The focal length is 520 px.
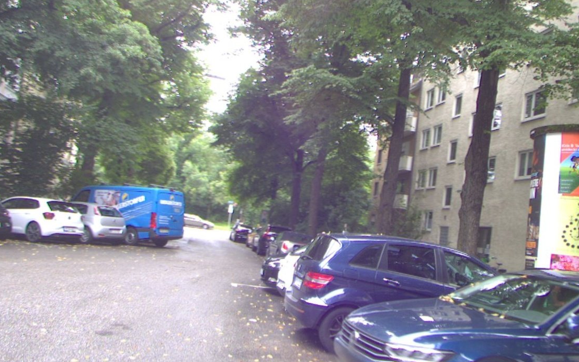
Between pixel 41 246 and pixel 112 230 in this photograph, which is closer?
pixel 41 246

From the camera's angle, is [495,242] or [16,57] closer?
[16,57]

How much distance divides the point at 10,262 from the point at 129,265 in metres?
2.99

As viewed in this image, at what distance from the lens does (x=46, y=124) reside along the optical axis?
835 inches

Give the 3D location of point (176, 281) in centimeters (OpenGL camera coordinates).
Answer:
(-245, -212, -1115)

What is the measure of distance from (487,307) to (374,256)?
1.94 metres

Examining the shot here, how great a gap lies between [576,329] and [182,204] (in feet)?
61.5

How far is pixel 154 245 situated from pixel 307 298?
55.4ft

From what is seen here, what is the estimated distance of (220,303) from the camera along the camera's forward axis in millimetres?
9104

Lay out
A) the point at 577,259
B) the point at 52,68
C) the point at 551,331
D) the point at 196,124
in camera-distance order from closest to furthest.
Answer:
the point at 551,331, the point at 577,259, the point at 52,68, the point at 196,124

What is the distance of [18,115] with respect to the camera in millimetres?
19352

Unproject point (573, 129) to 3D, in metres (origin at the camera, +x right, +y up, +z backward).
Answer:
(5.58, 0.96, -10.13)

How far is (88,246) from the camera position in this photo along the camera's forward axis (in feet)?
56.2

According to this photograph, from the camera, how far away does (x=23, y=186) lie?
69.9 ft

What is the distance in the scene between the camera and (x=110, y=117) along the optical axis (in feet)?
83.4

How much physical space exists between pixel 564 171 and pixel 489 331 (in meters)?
7.48

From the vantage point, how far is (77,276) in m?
9.96

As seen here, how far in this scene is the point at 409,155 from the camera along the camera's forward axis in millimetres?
39011

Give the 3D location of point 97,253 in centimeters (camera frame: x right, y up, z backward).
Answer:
(-562, -205, -1508)

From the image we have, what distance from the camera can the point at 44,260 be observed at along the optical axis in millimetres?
11745

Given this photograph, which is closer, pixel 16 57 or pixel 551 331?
pixel 551 331

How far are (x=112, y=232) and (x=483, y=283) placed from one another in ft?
51.5

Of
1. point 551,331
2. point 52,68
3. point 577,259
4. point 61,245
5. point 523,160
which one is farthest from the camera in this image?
point 523,160
